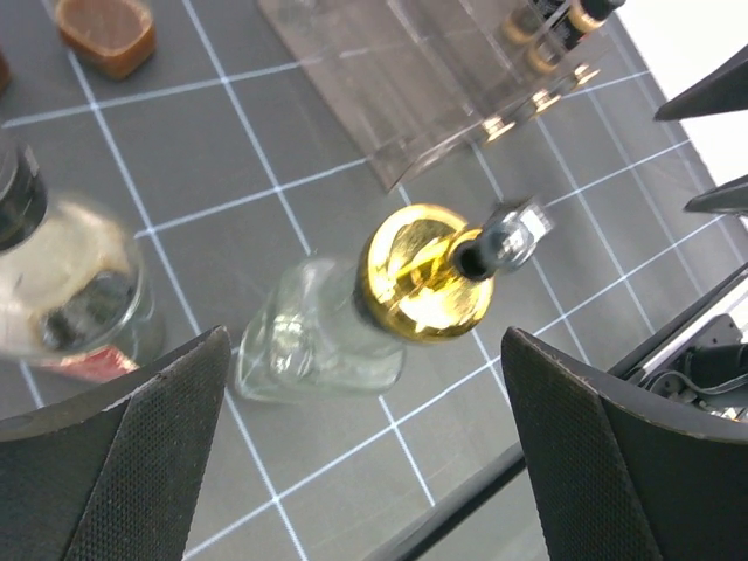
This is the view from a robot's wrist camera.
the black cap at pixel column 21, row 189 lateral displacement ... Left by 7.4 cm.
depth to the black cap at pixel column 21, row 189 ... 9.9 cm.
